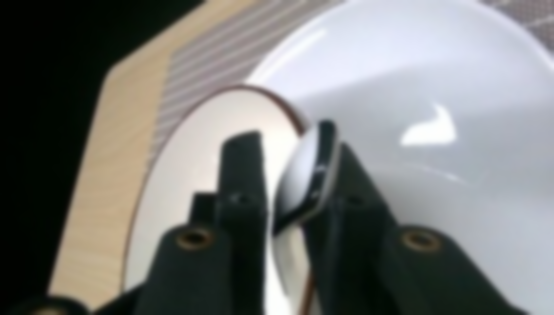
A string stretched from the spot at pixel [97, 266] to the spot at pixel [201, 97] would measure 19 cm.
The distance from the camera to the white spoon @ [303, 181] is 8 cm.
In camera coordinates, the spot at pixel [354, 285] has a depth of 7 cm.
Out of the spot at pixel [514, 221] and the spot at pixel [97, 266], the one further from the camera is the spot at pixel [97, 266].
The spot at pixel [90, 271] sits 41 cm from the camera.
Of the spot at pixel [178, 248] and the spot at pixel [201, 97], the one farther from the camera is the spot at pixel [201, 97].
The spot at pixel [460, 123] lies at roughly 17 cm from the camera.
